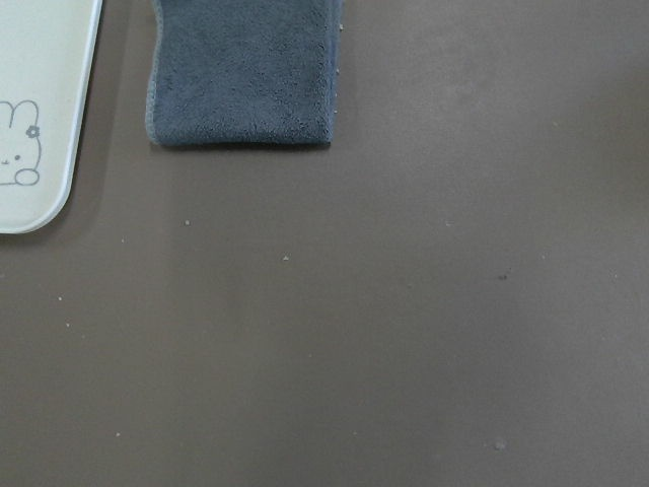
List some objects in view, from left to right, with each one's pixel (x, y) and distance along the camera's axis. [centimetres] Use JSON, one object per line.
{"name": "white plastic tray", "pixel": [47, 47], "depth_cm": 34.7}
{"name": "gray microfiber cloth", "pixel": [224, 71], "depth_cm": 31.7}

